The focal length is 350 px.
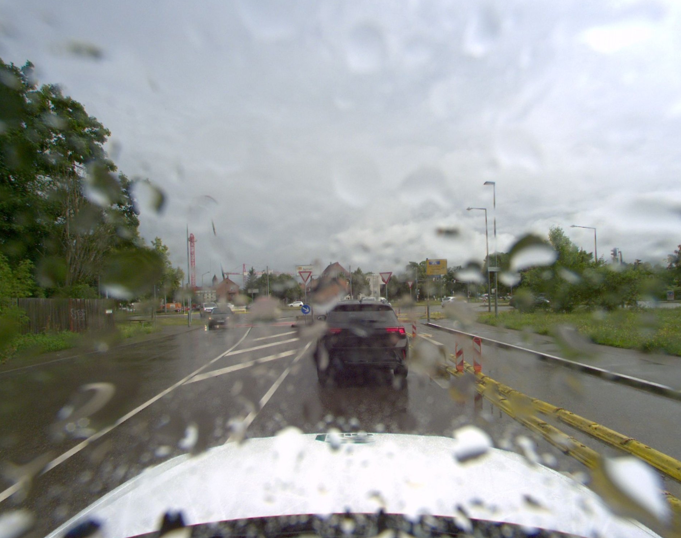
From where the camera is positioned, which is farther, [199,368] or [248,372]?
[199,368]

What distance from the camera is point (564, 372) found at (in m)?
7.06

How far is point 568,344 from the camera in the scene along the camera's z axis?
10.3m

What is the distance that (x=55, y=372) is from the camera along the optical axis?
1293 cm

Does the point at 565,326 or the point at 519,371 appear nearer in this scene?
the point at 519,371

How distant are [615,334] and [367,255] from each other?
13.4 m

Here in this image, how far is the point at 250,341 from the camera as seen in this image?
47.3 ft

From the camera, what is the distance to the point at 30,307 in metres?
13.0

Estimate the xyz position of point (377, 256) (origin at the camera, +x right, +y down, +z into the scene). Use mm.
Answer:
(2235, -730, 21547)

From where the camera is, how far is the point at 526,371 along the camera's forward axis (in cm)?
688

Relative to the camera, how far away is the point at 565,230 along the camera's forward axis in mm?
24507

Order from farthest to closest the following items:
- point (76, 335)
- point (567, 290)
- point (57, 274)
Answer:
point (567, 290) → point (57, 274) → point (76, 335)

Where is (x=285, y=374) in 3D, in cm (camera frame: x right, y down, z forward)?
(-115, 217, 712)

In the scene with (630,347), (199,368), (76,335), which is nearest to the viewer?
(199,368)

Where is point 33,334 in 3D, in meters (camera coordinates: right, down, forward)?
(-11.53, 2.43, 12.96)

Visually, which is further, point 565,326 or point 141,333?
point 141,333

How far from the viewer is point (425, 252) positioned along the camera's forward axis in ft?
84.5

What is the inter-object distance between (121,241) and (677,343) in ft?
94.2

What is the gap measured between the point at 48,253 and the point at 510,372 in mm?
20648

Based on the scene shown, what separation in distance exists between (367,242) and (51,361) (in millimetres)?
15885

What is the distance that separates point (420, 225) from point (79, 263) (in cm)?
2048

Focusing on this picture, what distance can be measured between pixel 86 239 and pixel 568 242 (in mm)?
29611

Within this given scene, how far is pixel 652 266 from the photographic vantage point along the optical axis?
22.8m
